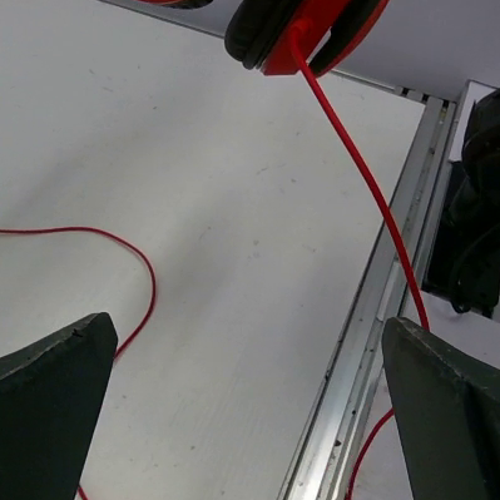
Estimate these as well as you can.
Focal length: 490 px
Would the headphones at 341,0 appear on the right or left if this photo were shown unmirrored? right
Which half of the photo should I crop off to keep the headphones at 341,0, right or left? left
